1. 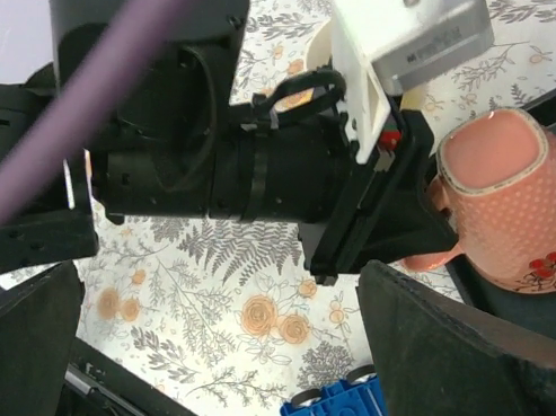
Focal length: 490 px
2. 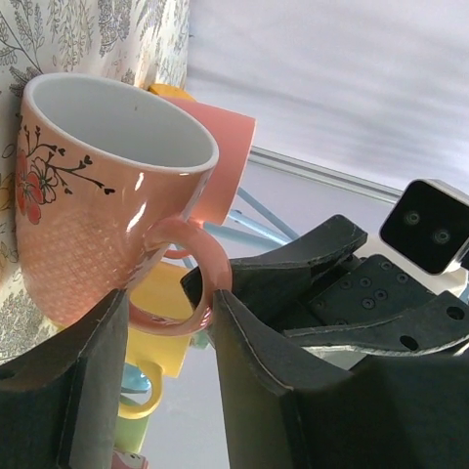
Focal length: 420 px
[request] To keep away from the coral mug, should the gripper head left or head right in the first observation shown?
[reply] Left
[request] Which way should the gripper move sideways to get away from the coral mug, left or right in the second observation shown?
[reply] Right
